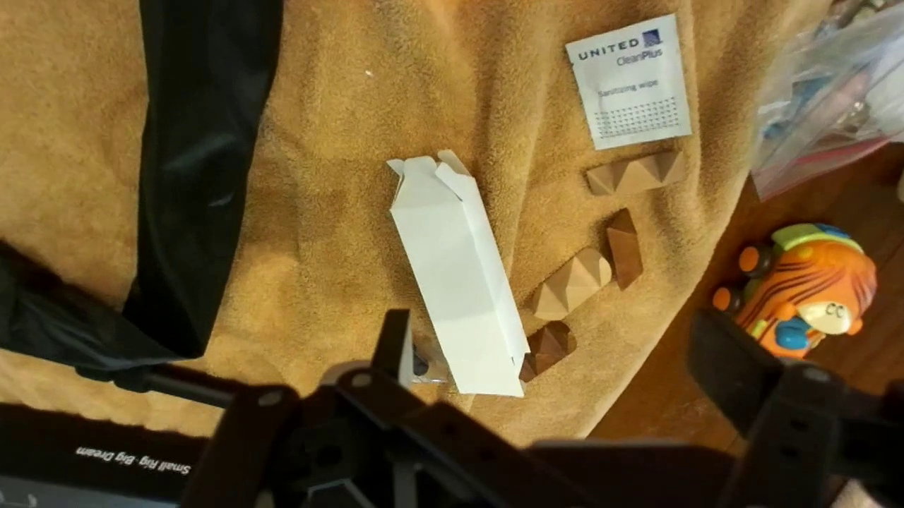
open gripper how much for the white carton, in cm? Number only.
6.0
